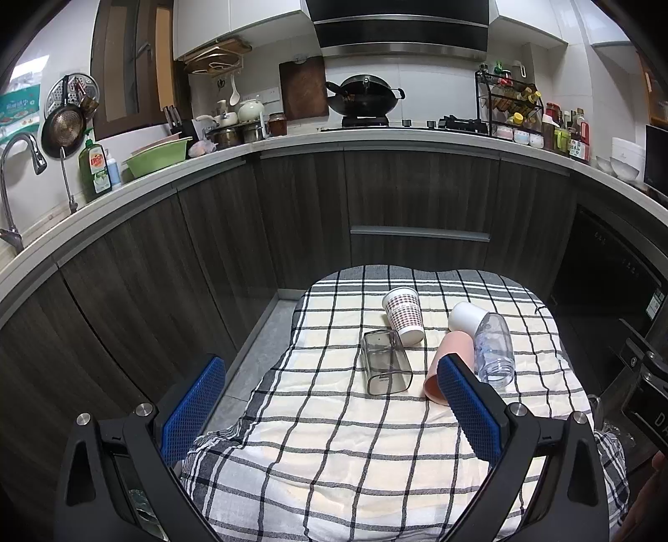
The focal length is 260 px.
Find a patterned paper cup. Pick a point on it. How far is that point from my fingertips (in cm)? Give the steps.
Where the fingertips would meet: pixel (330, 349), depth ≈ 13.1 cm
Patterned paper cup: pixel (400, 302), depth ≈ 45.2 cm
Forward = object depth - fingertip depth = 45.2 - 13.1 = 32.1 cm
Right of the fingertips ≈ 12.6 cm
Down from the fingertips ≈ 0.0 cm
Total distance = sqrt(forward^2 + right^2 + down^2) = sqrt(32.1^2 + 12.6^2 + 0.0^2) = 34.5 cm
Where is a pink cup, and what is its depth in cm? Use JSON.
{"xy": [455, 341], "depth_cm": 35.9}
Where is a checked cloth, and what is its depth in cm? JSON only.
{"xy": [318, 460], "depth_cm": 28.2}
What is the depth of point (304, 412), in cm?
34.7
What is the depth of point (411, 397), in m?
0.351
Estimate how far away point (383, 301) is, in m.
0.486
